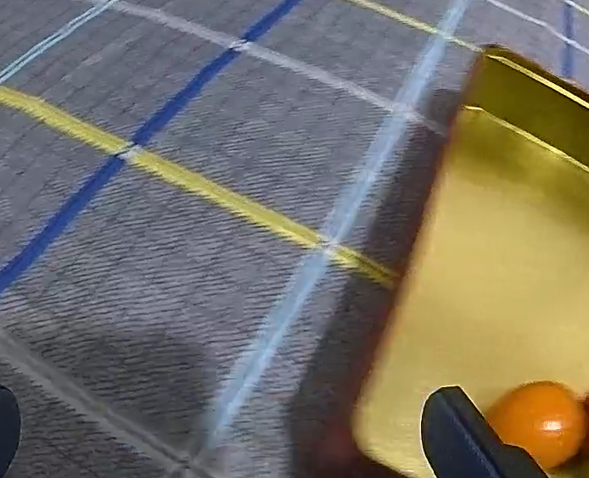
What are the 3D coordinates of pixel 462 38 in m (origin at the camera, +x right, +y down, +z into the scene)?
(0.128, -0.146, 0.353)

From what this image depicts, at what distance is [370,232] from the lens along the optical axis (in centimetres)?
23.4

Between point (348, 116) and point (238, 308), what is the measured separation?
0.131 m

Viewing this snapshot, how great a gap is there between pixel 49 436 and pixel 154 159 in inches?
5.29

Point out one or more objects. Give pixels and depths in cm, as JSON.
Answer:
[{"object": "plaid tabletop", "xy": [88, 143], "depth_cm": 23.6}]

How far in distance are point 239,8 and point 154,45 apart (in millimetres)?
72

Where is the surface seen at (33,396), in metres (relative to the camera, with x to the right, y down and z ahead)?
(-0.093, 0.058, 0.165)

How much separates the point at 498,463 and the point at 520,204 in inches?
8.08

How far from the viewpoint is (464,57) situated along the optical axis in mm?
338

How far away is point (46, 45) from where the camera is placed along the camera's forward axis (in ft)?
0.911

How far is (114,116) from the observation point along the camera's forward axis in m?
0.250

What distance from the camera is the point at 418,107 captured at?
293 millimetres

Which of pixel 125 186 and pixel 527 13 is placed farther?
pixel 527 13

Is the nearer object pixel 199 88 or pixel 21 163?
pixel 21 163

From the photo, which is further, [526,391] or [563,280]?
[563,280]

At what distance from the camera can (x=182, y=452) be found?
0.165 meters

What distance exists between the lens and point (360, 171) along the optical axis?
254 mm

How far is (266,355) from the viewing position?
192 mm
